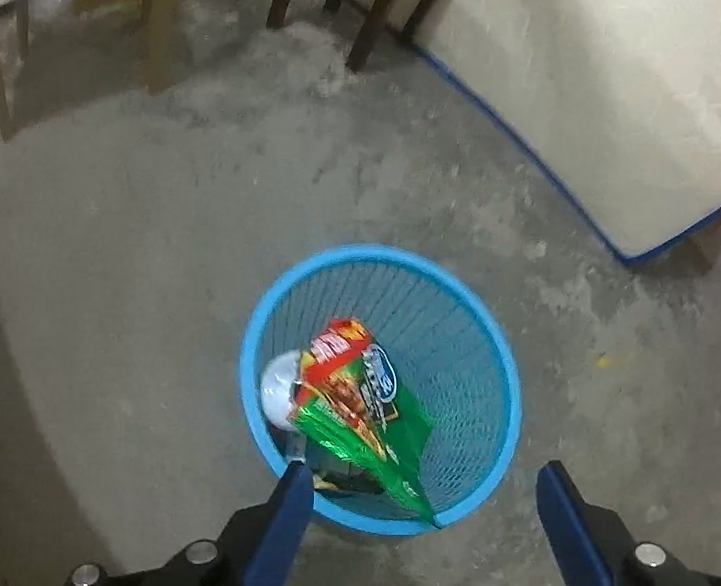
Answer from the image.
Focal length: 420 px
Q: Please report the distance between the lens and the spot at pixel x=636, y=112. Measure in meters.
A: 0.728 m or so.
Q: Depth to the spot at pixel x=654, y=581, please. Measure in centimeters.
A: 5.3 cm, roughly.
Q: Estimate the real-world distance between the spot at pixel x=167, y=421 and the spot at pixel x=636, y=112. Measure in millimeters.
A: Roughly 1029 mm in a straight line.
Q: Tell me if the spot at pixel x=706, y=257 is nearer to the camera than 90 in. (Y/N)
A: Y
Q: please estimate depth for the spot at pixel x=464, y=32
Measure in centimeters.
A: 91.7 cm.
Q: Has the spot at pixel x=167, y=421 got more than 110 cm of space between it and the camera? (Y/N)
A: N
